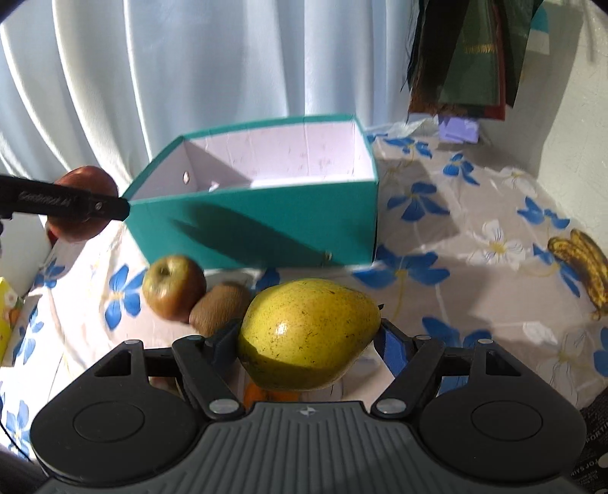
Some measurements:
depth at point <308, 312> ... 105 millimeters
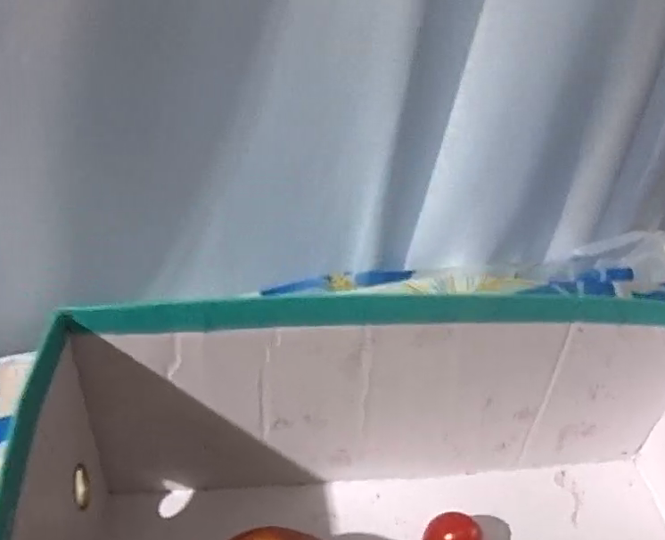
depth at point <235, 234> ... 399 millimeters
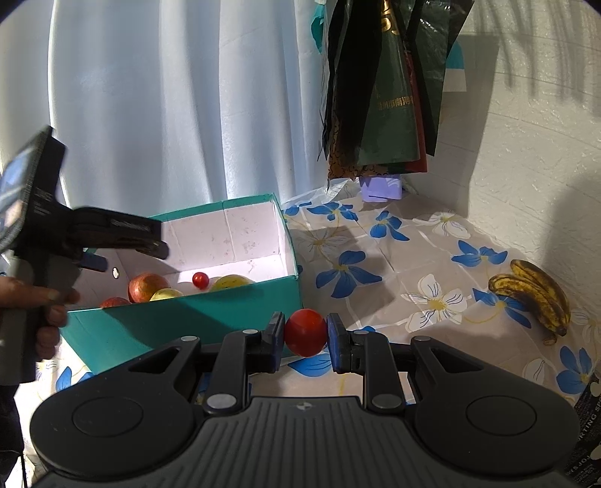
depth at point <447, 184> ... 521 millimeters
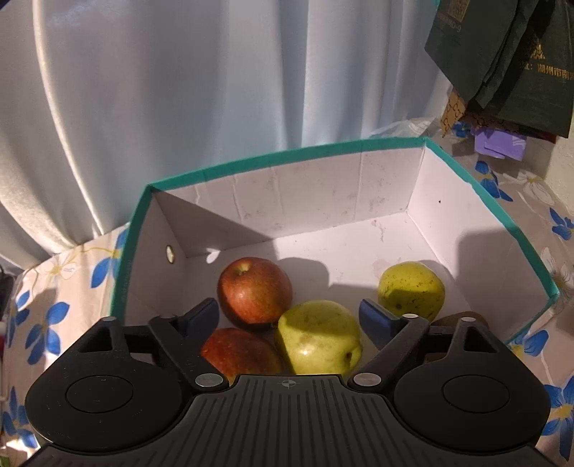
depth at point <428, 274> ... 190 millimeters
